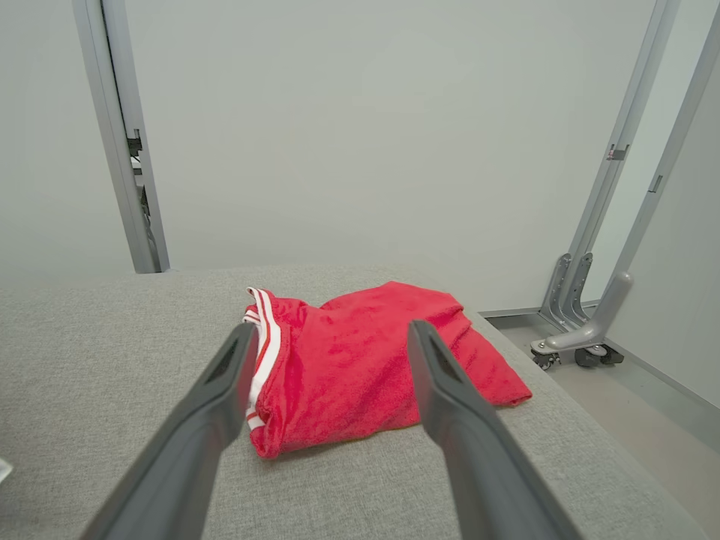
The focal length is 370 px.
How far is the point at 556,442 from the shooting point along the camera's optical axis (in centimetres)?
26.0

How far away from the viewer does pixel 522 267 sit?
0.992m

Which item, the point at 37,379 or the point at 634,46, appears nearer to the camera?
the point at 37,379

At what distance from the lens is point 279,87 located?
0.681m

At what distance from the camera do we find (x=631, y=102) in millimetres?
878

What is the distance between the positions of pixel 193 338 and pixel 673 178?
93.2 cm

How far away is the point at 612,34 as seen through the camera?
2.699 ft

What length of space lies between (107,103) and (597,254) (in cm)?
114.6

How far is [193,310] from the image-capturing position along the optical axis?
1.196 feet

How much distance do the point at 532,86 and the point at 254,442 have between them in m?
0.878

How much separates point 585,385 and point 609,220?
415 millimetres

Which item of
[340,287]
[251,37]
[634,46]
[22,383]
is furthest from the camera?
[634,46]

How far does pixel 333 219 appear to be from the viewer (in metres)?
0.796

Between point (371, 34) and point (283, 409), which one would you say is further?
point (371, 34)

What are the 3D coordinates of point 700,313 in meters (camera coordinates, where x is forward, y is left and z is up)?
(0.732, -0.648, -0.083)

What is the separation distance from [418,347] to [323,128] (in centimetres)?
69.7

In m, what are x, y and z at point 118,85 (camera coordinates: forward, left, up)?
(0.609, 0.407, 0.313)

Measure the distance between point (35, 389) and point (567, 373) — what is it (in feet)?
3.295

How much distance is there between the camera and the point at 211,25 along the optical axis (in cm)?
62.1

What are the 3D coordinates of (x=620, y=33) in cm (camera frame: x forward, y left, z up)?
(82.7, -54.1, 49.2)

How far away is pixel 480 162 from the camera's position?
0.845m

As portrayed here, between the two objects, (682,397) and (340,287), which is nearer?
(340,287)

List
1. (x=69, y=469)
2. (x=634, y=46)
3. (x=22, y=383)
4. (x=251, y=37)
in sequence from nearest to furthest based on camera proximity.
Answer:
(x=69, y=469) < (x=22, y=383) < (x=251, y=37) < (x=634, y=46)
